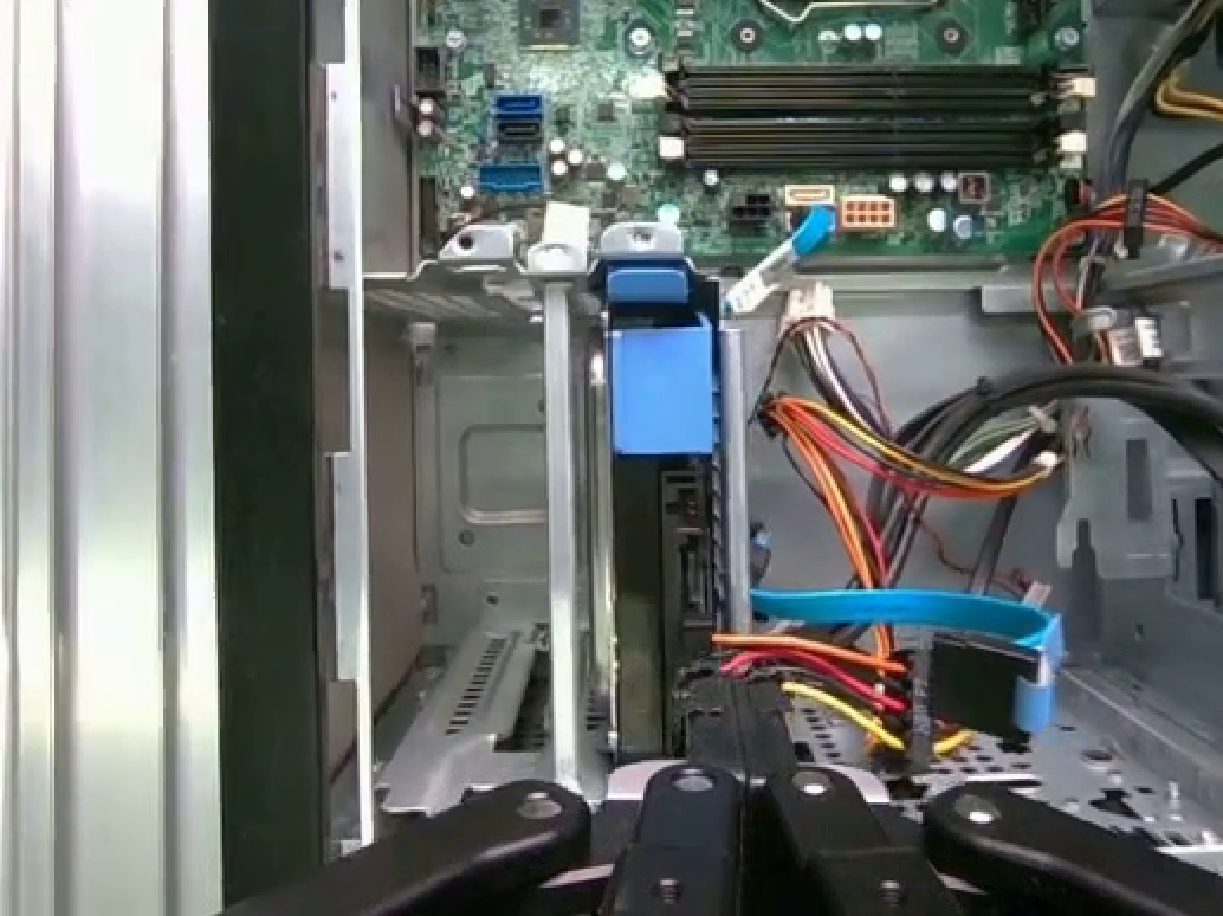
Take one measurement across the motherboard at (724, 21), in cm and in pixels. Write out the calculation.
True span ≈ 24.9 cm
Edges: (415, 21), (1082, 21)
Apparent span = 1082 - 415 = 667 px
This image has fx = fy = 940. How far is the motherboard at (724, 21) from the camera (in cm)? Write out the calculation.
Depth = focal length · true span / apparent span = 940 · 24.9 / 667 = 35.1 cm
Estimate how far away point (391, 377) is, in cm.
31.6
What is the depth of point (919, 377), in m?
0.356
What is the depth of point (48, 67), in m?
0.349
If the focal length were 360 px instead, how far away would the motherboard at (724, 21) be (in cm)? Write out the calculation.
Depth = focal length · true span / apparent span = 360 · 24.9 / 667 = 13.4 cm
